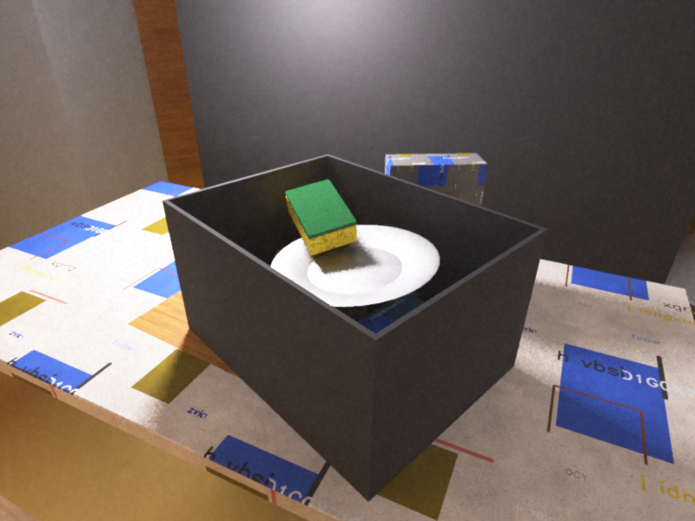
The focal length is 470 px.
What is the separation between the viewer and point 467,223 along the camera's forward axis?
2.086 feet

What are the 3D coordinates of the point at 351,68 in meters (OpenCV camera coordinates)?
(0.009, -0.459, 1.110)

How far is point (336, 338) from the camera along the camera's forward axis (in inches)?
16.71

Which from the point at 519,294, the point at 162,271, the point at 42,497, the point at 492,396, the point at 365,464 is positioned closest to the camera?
the point at 365,464

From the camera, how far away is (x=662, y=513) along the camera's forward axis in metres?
0.48

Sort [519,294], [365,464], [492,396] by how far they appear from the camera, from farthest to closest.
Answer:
[492,396]
[519,294]
[365,464]

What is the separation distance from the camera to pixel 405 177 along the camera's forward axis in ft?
2.48

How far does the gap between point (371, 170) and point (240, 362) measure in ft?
1.16

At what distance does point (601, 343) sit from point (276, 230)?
0.55 meters

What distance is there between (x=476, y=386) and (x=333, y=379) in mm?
229

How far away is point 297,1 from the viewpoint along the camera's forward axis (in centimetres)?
109.3

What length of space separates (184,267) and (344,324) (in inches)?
13.43

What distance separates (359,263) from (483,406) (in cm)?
24.7

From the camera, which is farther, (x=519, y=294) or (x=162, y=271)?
(x=162, y=271)

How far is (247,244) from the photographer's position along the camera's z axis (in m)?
0.75

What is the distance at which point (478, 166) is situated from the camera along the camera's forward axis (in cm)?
75.3

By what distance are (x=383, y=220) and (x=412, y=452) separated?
36.5 centimetres

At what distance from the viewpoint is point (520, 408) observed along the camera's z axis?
0.60 m

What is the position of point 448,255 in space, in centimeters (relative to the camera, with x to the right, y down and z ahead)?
(14.8, -0.7, 68.1)

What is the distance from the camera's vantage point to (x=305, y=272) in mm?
616

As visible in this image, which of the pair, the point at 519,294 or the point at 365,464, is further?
the point at 519,294

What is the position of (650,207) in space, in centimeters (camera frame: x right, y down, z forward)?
(63.2, -11.2, 97.2)
